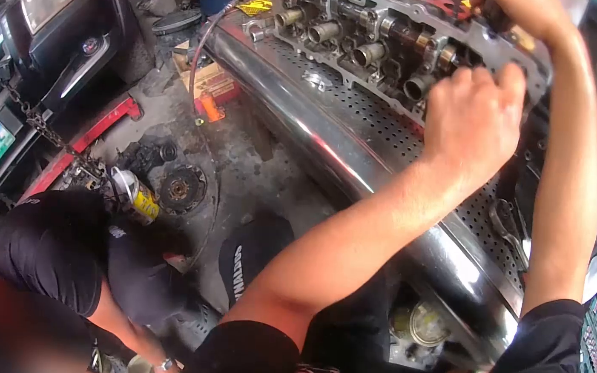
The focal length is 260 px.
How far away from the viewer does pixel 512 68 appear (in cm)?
14.4

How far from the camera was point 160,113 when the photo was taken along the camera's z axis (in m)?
1.253

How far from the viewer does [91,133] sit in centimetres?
101.7

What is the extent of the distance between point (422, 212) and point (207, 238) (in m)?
0.896

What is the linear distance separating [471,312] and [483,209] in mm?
154

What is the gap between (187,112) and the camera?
4.111 ft

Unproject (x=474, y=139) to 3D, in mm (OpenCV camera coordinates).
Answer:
(138, -36, 169)

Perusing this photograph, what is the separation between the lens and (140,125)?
3.962 ft

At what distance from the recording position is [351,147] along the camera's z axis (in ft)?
1.209

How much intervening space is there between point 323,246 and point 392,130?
9.03 inches

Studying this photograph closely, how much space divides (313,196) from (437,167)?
83.4cm

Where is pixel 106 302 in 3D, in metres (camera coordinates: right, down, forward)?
(-0.397, 0.246, 0.396)

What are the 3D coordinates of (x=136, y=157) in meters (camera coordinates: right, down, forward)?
(-0.780, -0.132, 1.085)

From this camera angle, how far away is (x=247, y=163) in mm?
1096

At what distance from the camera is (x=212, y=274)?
35.17 inches

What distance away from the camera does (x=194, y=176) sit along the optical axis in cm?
103.5
